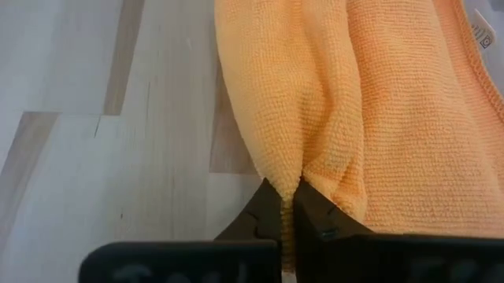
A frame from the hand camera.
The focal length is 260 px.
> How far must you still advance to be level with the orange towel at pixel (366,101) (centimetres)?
2.5 cm.
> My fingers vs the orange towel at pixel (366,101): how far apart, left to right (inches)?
1.7 in to the right.
